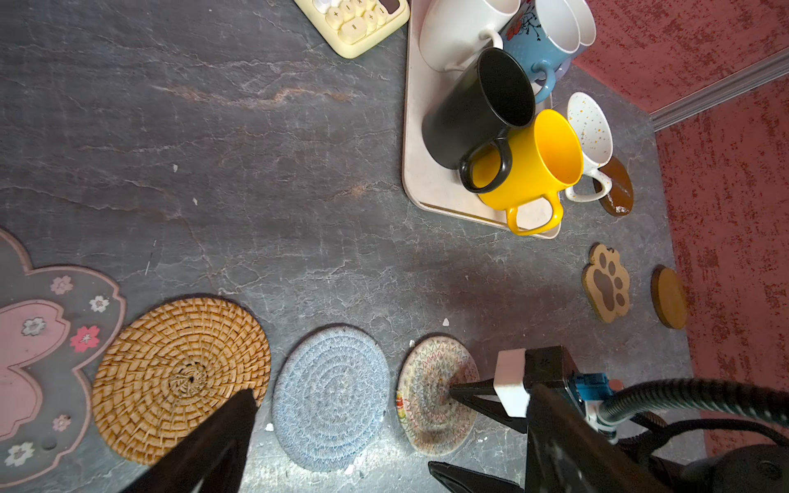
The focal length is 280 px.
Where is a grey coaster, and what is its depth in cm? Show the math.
Pixel: (333, 382)
Edge pixels: (276, 383), (384, 414)
Apparent size = √((384 − 276)² + (414 − 383)²) = 112 px
True size ≈ 10.2 cm
Depth = focal length × true size / apparent size = 280 × 10.2 / 112 = 25.5 cm
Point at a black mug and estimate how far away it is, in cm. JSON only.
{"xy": [486, 107], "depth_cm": 26.1}
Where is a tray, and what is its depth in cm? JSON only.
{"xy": [437, 192], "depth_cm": 33.9}
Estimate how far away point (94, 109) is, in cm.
21.1
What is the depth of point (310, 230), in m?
0.266
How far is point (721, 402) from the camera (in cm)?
9.7
